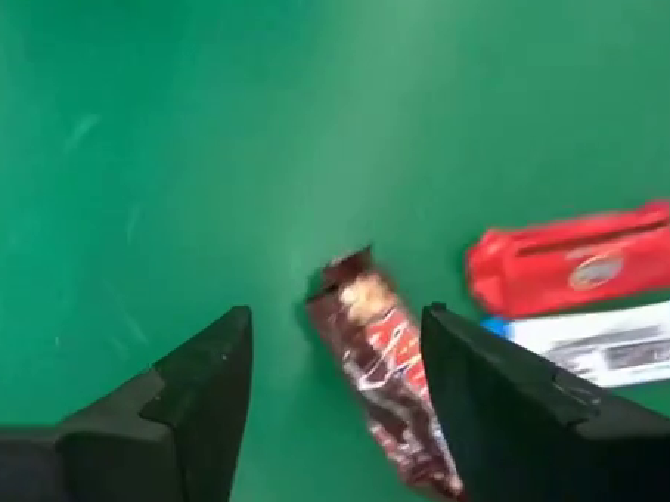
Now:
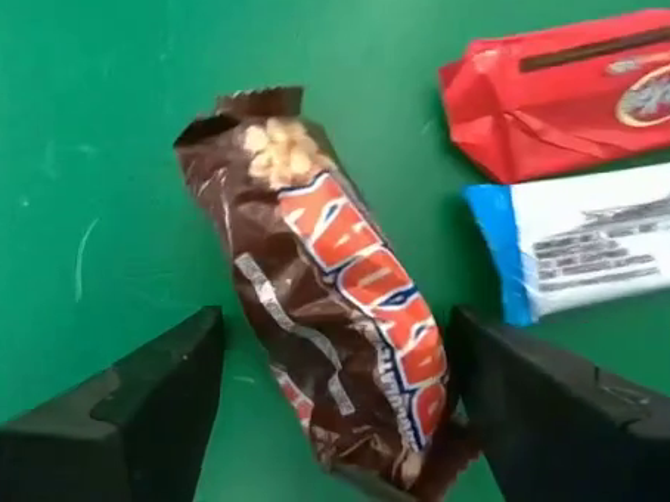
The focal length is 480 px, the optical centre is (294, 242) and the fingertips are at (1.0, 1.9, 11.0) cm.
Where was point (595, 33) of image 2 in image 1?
[559, 232]
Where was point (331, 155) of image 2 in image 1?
[396, 295]
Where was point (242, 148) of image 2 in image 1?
[344, 299]
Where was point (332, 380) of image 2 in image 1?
[406, 432]
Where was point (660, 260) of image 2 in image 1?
[597, 371]
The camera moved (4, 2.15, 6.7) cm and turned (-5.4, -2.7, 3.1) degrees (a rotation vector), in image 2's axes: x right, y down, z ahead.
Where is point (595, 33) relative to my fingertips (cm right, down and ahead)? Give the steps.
Same point in image 1: (559, 232)
Lens distortion: small
With the camera's turn undone = (559, 232) rotated by (5.4, 2.7, -3.1) degrees = (589, 170)
Parallax in y = 170 - 33 = 137 px
Pixels from centre = 170 - 242 = -72 px
Depth = (focal length × move down - pixels from centre × move ahead) / parallax = (480 × 2.15 - (-72) × 6.7) / 137 = (1032 - (-482.4)) / 137 = 1514.4 / 137 = 11.1 cm
Right of the camera ≈ 7.1 cm
Down from the camera ≈ -4.9 cm
From the fingertips = (right, down, depth) - fingertips = (7.1, -4.9, 11.1) - (1.0, 1.9, 11.0) = (6.1, -6.8, 0.1) cm
Between the fingers? no
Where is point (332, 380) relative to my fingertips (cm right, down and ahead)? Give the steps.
Same point in image 1: (406, 432)
Lens distortion: small
With the camera's turn undone = (406, 432) rotated by (5.4, 2.7, -3.1) degrees = (435, 377)
Parallax in x = 435 - 332 = 103 px
Pixels from centre = 435 - 294 = 141 px
Depth = (focal length × move right - pixels from centre × move ahead) / parallax = (480 × 4 - 141 × 6.7) / 103 = (1920 - 944.7) / 103 = 975.3 / 103 = 9.5 cm
Right of the camera = (x - centre x) × depth / focal length = (332 - 294) × 9.5 / 480 = 0.8 cm
Down from the camera = (y - centre y) × depth / focal length = (380 - 242) × 9.5 / 480 = 2.7 cm
From the fingertips = (right, down, depth) - fingertips = (0.8, 2.7, 9.5) - (1.0, 1.9, 11.0) = (-0.2, 0.8, -1.5) cm
Between the fingers? yes
